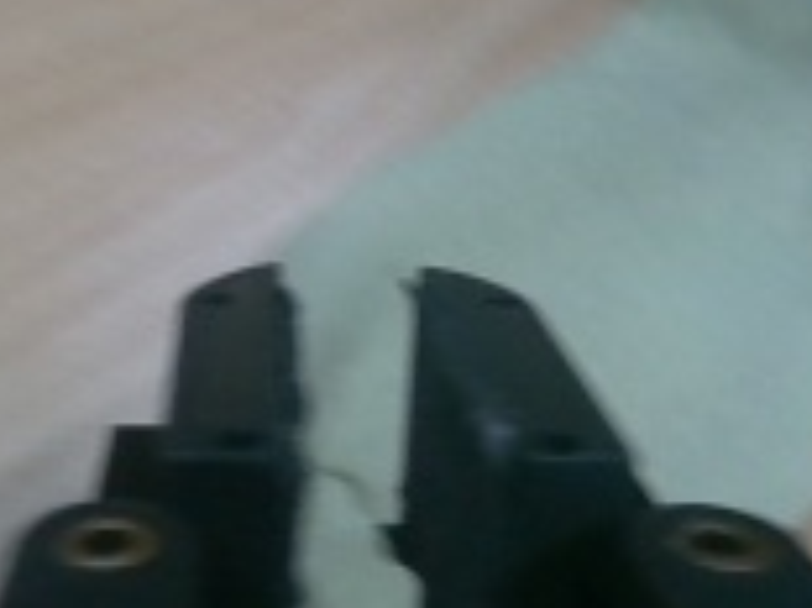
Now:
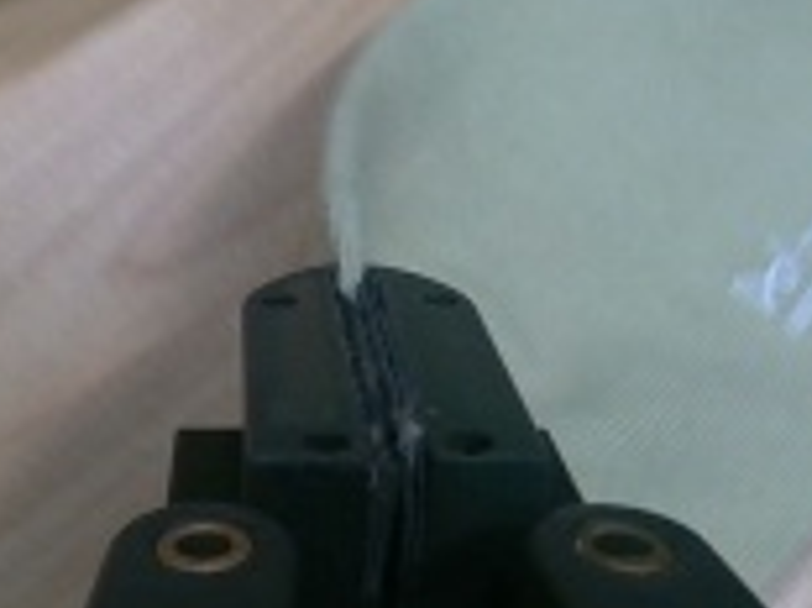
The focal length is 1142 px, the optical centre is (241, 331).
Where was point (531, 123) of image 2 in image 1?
out of view
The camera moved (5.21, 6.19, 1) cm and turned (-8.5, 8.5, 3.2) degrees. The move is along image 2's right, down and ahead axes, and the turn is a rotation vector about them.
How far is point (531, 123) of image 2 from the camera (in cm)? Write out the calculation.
Match in image 1: out of view, so can't triangulate
Depth ≈ 13.7 cm
